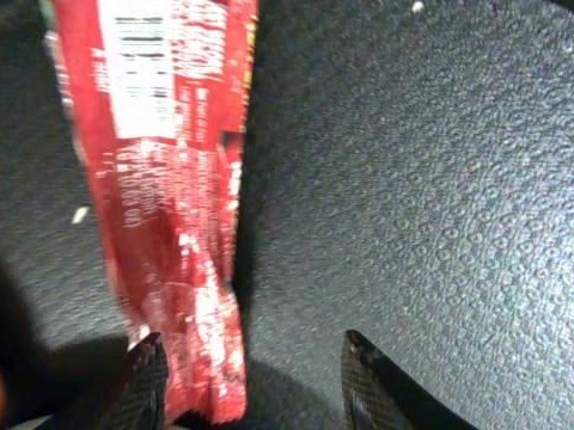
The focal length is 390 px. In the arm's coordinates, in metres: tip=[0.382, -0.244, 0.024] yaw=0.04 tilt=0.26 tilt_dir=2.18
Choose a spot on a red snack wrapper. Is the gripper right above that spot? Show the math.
Red snack wrapper: pixel (166, 179)
Spot straight below the gripper: (264, 310)
Gap right in the picture ≈ -0.024 m
Gap up in the picture ≈ 0.041 m
Picture right, in the arm's axes = (cos(yaw), sin(yaw)) = (cos(0.04), sin(0.04)) = (0.999, 0.040)
Picture up, in the arm's axes = (-sin(yaw), cos(yaw)) = (-0.040, 0.999)
Move = gap right × picture right + gap up × picture up = -0.024 × (0.999, 0.040) + 0.041 × (-0.040, 0.999) = (-0.026, 0.040) m
Goal = tip + move = (0.382, -0.244) + (-0.026, 0.040) = (0.356, -0.204) m
Length of the move = √((-0.026)² + 0.040²) = 0.048 m
Lined up (within 0.02 m)? 0.048 ≥ 0.02, so no
